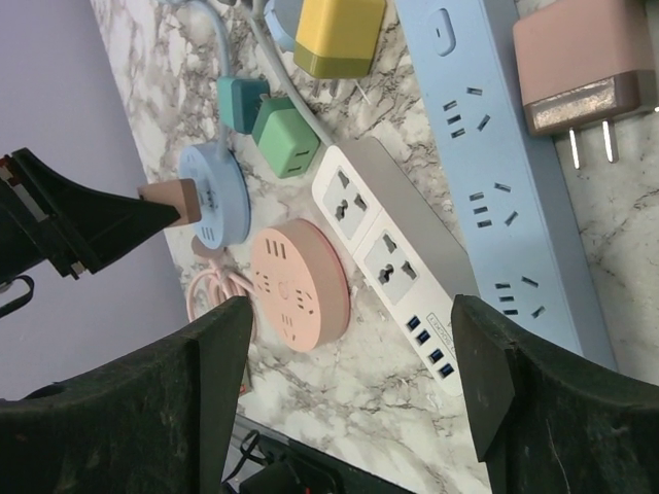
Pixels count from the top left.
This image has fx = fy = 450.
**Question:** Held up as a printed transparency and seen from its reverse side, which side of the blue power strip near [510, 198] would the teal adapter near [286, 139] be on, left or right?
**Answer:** right

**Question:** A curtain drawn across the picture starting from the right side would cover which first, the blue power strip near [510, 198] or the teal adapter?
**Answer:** the blue power strip

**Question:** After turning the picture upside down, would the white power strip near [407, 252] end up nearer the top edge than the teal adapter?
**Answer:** yes

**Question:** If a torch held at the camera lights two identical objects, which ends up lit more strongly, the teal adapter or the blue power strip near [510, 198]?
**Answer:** the blue power strip

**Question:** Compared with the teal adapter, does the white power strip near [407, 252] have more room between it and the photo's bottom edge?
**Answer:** no

